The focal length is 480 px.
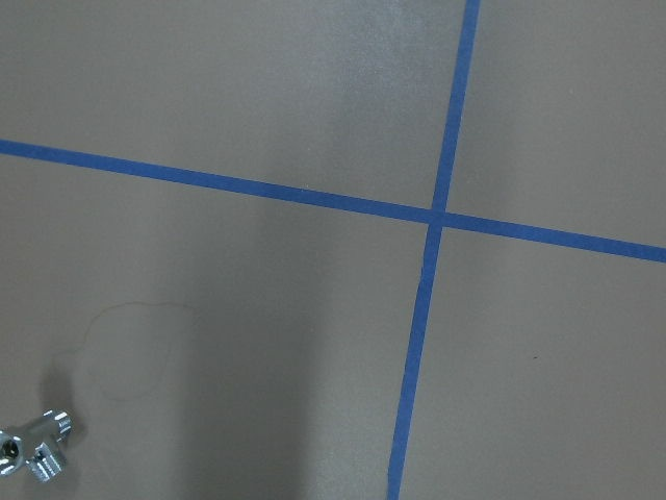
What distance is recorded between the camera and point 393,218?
0.34 metres

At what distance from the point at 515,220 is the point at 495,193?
0.91 inches

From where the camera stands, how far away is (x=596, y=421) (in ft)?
1.07

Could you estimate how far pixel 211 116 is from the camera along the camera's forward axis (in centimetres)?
34.2

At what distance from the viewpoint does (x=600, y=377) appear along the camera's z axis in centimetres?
32.8

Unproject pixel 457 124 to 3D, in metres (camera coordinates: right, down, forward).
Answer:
(0.087, -0.087, 0.338)

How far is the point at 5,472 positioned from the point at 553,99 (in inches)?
16.83

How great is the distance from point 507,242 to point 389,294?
8.9 centimetres

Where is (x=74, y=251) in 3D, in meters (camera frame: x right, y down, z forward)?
(-0.184, 0.002, 0.340)

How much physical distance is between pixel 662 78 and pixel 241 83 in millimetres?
297

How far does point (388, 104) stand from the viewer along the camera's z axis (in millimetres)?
339

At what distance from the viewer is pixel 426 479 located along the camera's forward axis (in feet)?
1.08

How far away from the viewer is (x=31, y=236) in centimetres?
34.1

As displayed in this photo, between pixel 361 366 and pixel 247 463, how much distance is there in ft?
0.34

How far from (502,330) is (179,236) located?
234 millimetres

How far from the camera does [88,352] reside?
337 millimetres

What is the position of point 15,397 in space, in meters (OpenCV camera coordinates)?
(-0.224, 0.105, 0.337)

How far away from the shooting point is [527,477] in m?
0.33
